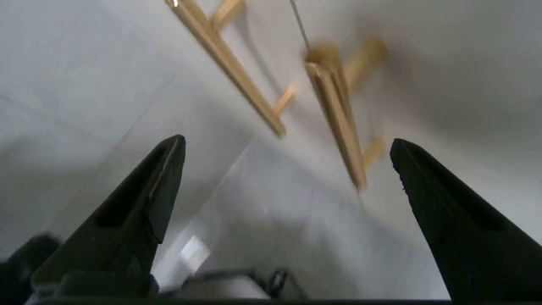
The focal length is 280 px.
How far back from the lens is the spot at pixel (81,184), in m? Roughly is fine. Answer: 0.61 meters
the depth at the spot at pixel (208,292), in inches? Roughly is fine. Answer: 23 inches
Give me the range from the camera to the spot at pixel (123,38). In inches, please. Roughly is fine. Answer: 20 inches
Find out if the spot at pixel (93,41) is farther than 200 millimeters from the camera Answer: yep
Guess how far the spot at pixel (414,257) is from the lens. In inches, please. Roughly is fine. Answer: 26 inches
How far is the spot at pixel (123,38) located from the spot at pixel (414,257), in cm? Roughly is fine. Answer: 80 centimeters
